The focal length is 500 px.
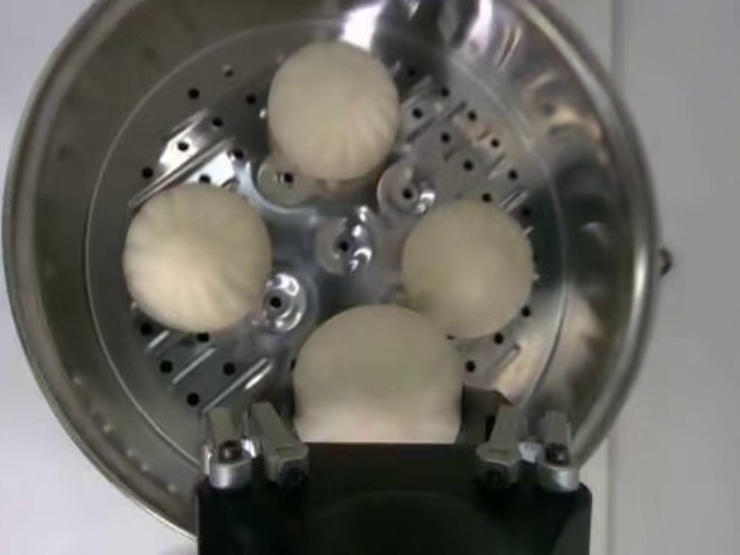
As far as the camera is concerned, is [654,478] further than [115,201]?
Yes

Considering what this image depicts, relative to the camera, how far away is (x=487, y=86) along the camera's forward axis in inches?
12.18

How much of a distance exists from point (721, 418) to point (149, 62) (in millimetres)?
569

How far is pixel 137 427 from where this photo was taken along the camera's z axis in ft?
0.76

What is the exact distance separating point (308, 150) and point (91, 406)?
16.2 cm

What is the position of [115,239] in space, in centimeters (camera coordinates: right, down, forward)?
(-13.7, -2.1, 26.4)

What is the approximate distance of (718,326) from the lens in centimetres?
50.5

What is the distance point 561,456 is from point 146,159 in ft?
0.82

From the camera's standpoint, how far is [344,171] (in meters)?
0.28

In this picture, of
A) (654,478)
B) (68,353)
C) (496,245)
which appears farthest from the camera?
(654,478)

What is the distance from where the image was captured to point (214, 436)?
15.8cm

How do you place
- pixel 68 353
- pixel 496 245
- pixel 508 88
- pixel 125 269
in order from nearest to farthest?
pixel 68 353 → pixel 125 269 → pixel 496 245 → pixel 508 88

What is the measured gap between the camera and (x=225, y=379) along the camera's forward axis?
0.27 metres

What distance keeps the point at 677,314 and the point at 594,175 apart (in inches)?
12.13

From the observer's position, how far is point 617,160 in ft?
0.85

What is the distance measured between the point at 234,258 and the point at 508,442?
5.87 inches

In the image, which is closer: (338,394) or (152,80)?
(338,394)

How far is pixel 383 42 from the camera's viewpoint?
0.31m

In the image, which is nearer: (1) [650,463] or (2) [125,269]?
(2) [125,269]

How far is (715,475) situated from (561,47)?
0.44 m

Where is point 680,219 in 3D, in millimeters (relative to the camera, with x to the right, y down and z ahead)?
(316, -59, 518)

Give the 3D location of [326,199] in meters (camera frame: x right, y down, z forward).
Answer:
(-0.026, -0.045, 0.292)

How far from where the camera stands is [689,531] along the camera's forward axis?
46.8 centimetres
